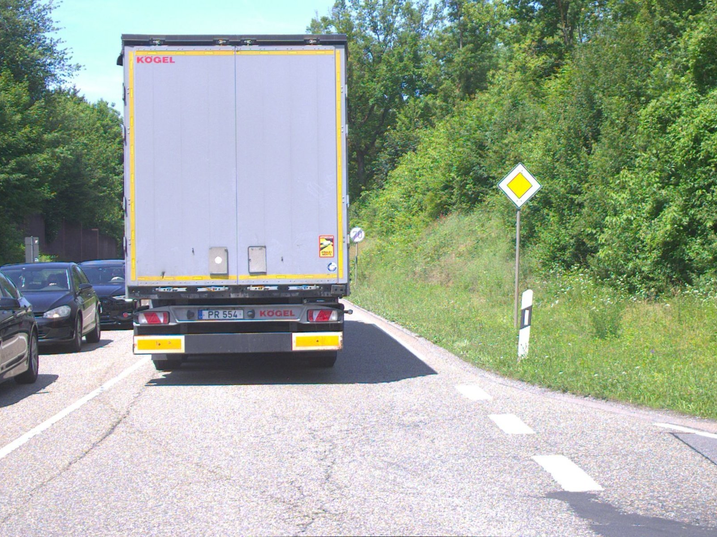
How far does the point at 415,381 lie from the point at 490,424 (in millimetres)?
4734

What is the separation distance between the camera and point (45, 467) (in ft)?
36.9

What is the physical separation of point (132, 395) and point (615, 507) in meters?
8.44

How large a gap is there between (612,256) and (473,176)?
63.5ft

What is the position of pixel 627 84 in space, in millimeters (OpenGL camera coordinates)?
(7146, 4872, -40772)

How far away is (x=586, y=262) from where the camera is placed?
36295 millimetres

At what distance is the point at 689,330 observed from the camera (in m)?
24.0

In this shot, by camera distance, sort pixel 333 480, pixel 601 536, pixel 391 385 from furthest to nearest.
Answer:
1. pixel 391 385
2. pixel 333 480
3. pixel 601 536

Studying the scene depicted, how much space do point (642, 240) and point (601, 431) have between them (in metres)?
17.2

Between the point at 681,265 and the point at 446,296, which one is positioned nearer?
the point at 681,265

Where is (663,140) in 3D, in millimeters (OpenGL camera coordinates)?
(5768, 2416, -29007)

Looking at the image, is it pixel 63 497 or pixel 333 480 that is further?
pixel 333 480

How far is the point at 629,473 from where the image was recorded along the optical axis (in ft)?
35.9

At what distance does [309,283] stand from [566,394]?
3.08 m

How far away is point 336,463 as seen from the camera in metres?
11.5

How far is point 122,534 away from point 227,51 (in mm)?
9361

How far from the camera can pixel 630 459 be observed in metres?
11.8

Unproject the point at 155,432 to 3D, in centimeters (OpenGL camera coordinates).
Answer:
(-178, -142, -1343)

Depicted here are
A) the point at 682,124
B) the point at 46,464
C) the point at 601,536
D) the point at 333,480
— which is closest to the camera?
the point at 601,536

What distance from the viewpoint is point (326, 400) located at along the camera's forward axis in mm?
16569

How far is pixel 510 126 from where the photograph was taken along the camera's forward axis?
50213mm

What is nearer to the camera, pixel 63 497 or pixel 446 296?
pixel 63 497

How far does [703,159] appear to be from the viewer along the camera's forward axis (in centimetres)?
2825
